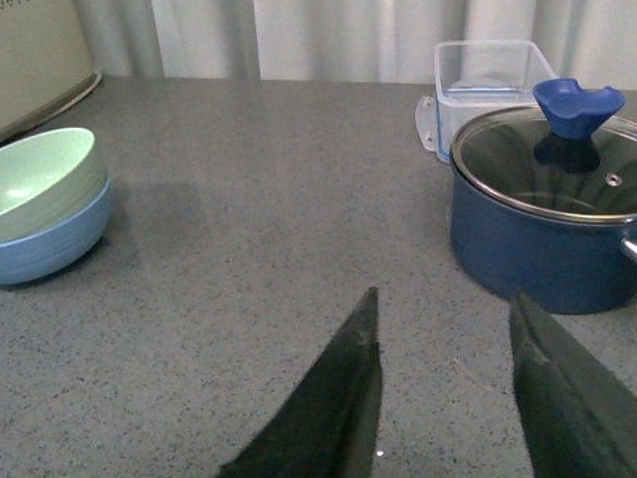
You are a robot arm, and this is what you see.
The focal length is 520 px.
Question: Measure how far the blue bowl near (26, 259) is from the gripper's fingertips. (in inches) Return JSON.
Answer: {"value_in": 14.6}

